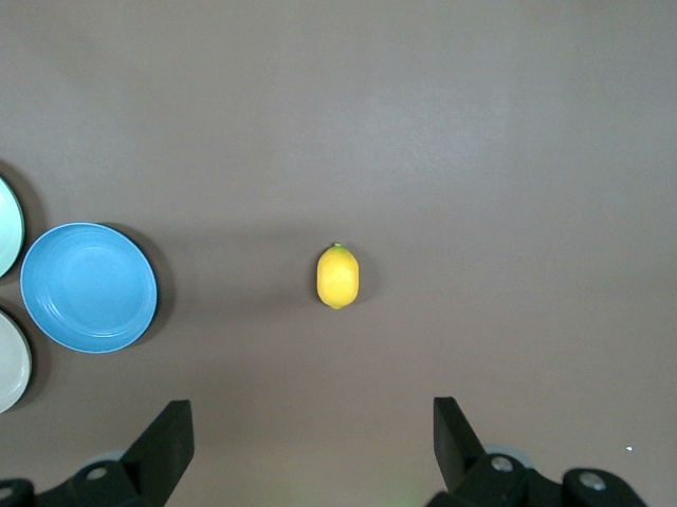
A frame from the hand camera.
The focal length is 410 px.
Weighing pixel (222, 171) against pixel (141, 484) for camera distance, the nearer is pixel (141, 484).
In the real scene, pixel (128, 112) and pixel (659, 398) are separated by 91.6 cm, point to point.
The distance from the camera to pixel (132, 144) is 57.9 cm.
From the lens, pixel (659, 398) is about 64.6 cm away.
